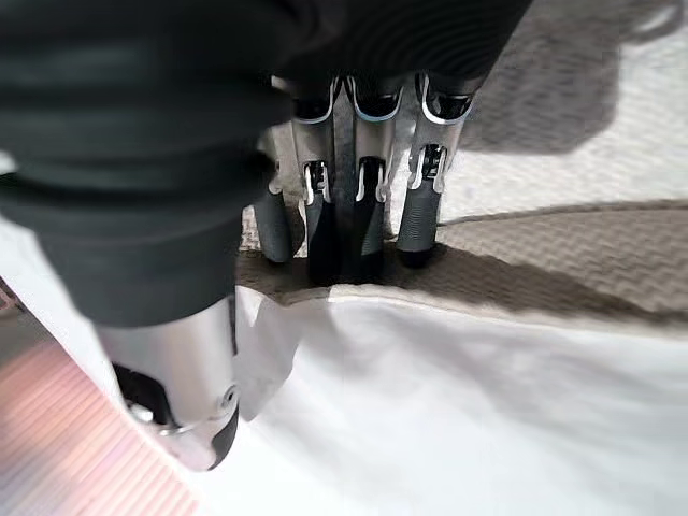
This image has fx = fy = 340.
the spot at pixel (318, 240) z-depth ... 13.8 cm
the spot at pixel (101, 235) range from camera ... 5.0 cm
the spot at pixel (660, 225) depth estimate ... 9.7 cm
